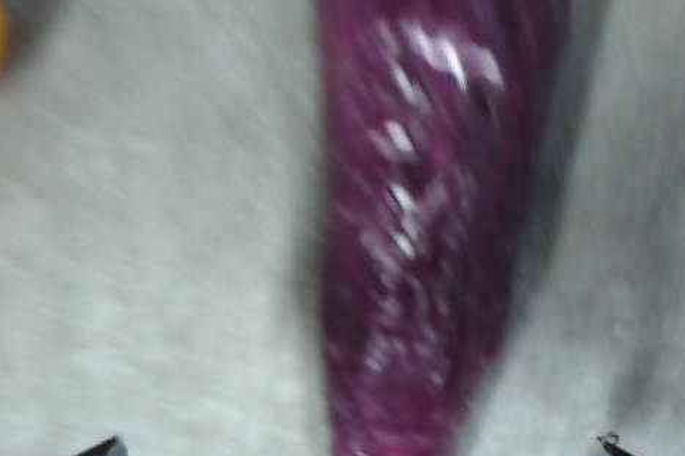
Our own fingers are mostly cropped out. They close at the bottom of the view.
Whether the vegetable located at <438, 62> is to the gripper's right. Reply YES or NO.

YES.

